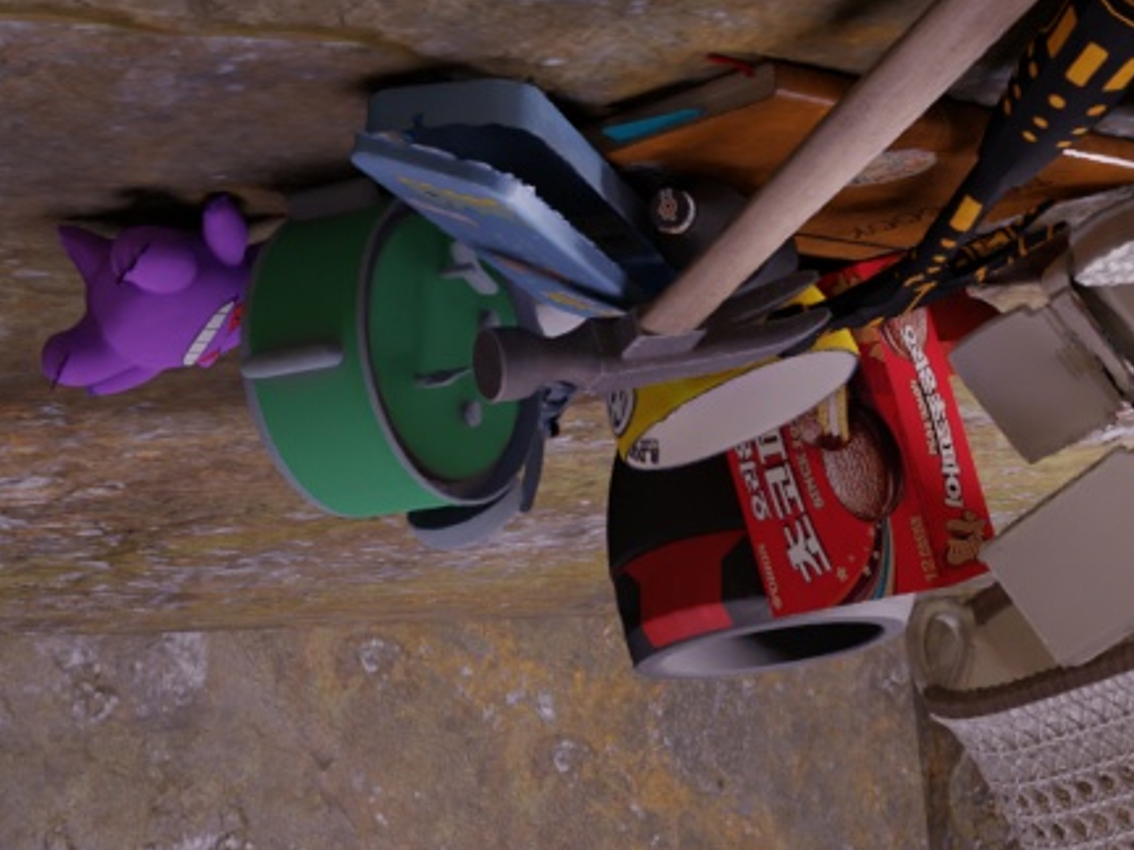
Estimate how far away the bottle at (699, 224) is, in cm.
89.6
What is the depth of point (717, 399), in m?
1.06
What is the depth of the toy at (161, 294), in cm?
92.6
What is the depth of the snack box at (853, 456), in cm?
115.7
